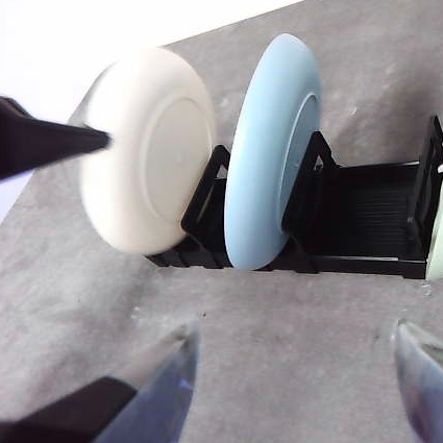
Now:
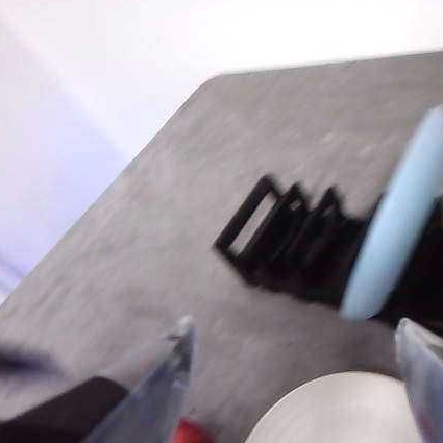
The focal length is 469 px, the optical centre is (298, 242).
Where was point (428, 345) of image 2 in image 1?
on the gripper
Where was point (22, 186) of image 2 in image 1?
out of view
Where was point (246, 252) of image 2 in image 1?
hidden
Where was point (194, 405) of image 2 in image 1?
hidden
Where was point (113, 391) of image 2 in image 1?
on the gripper
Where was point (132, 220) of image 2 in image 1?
[43, 228]
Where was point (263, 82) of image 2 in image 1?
hidden
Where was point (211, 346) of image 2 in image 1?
[130, 334]
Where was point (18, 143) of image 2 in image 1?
out of view
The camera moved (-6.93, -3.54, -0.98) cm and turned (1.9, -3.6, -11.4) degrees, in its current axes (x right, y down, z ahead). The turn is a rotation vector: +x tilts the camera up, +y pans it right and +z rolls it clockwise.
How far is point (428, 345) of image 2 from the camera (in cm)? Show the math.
Match in image 1: it moves with the camera, so can't triangulate
Depth by eye ≈ 11.3 cm
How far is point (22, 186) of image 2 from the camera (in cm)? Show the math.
Match in image 1: out of view, so can't triangulate
Depth by eye ≈ 140.8 cm
